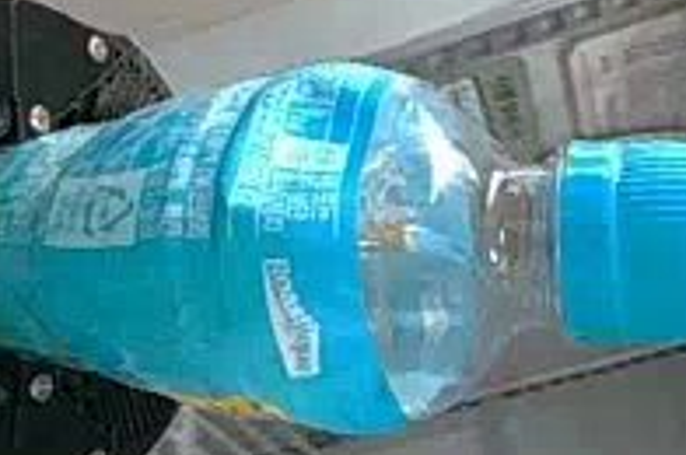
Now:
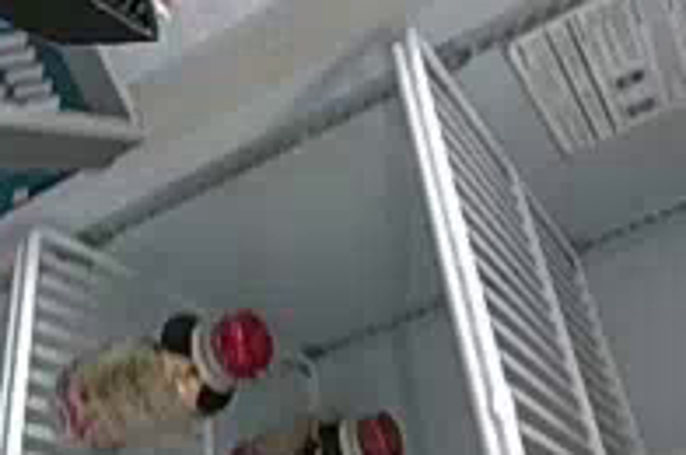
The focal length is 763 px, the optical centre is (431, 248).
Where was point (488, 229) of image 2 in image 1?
out of view
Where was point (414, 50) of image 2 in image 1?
out of view
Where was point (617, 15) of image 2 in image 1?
hidden
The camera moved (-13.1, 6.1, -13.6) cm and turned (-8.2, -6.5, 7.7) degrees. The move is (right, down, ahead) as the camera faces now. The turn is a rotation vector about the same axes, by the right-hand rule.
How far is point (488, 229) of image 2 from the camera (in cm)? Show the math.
Match in image 1: out of view, so can't triangulate
Estimated depth ≈ 41.8 cm
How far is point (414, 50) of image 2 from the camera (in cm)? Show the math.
Match in image 1: out of view, so can't triangulate
Estimated depth ≈ 40.3 cm
